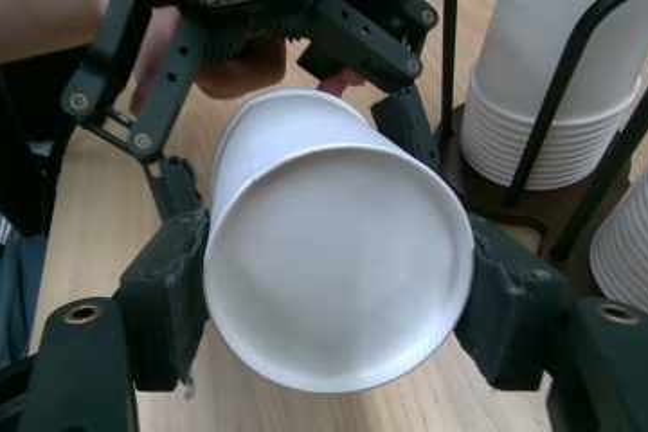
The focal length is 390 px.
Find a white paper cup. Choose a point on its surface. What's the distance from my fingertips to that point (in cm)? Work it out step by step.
Where the fingertips would meet: pixel (321, 238), depth ≈ 11.2 cm
White paper cup: pixel (341, 261), depth ≈ 7.8 cm
Ahead = object depth - fingertip depth = 7.8 - 11.2 = -3.4 cm
Right of the fingertips ≈ 0.1 cm
Down from the fingertips ≈ 0.3 cm
Total distance = √(ahead² + right² + down²) = √((-3.4)² + 0.1² + 0.3²) = 3.4 cm
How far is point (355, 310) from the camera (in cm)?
8.1
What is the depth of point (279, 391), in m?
0.198
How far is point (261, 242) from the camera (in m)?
0.076
